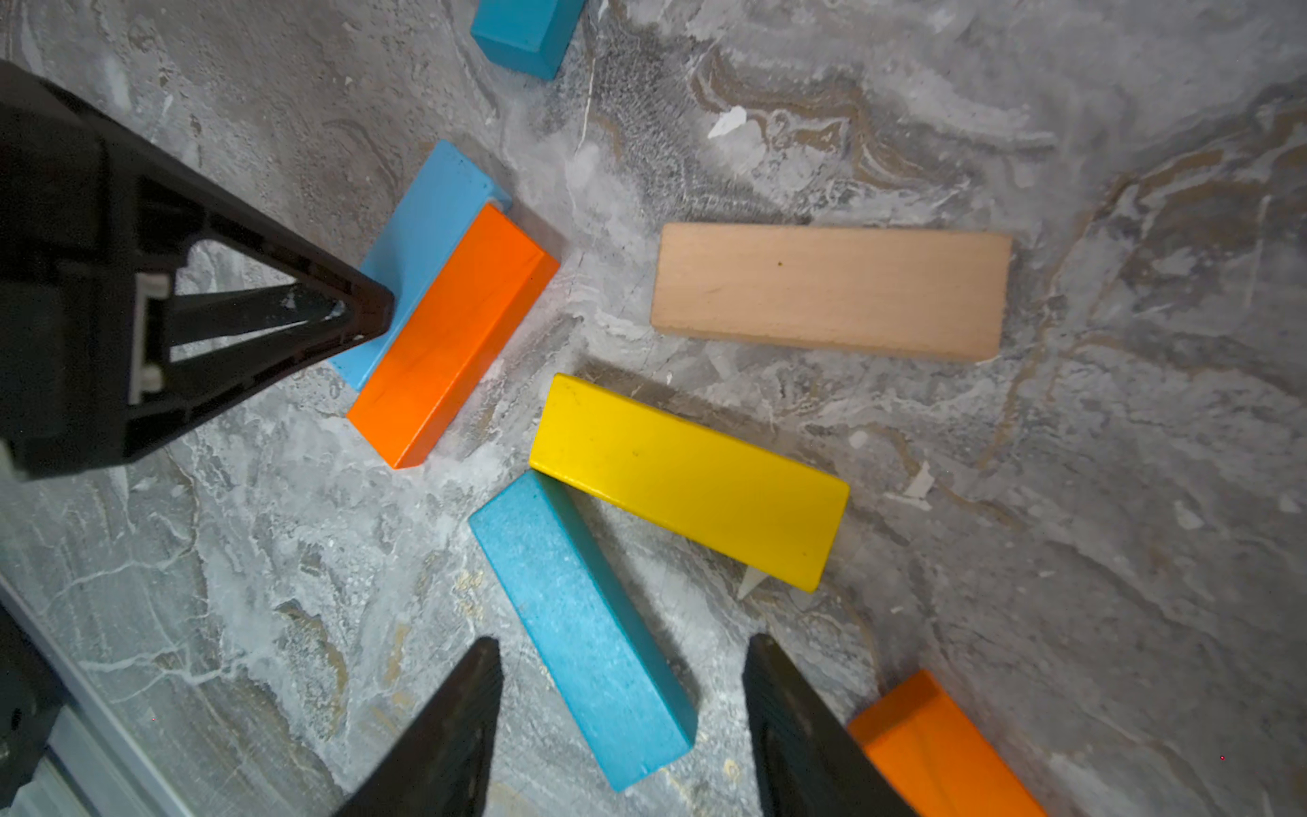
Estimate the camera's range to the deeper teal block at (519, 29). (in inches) 6.0 inches.
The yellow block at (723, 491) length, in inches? 3.6 inches.
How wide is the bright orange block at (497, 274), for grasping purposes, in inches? 1.2 inches.
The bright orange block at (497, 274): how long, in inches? 3.5 inches.
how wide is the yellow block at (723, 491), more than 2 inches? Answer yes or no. No.
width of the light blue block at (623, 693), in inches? 1.2 inches.
